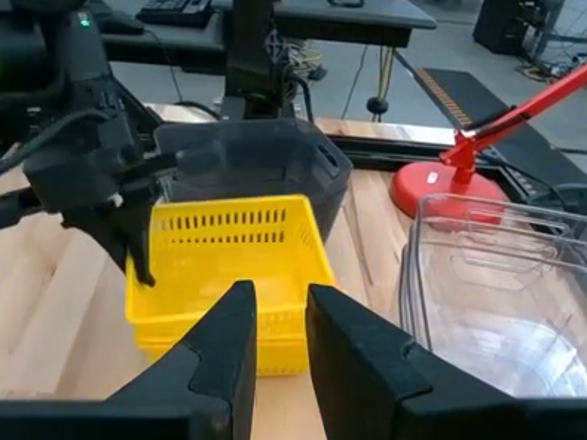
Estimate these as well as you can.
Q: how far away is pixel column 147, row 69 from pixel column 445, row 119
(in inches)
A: 97.5 in
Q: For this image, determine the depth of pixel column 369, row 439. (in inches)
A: 2.7 in
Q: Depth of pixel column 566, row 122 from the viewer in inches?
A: 131.9 in
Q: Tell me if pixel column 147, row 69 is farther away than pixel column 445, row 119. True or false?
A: False
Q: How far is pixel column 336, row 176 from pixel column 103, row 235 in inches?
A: 9.7 in
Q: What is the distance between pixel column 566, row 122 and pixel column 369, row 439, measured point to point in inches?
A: 149.2 in
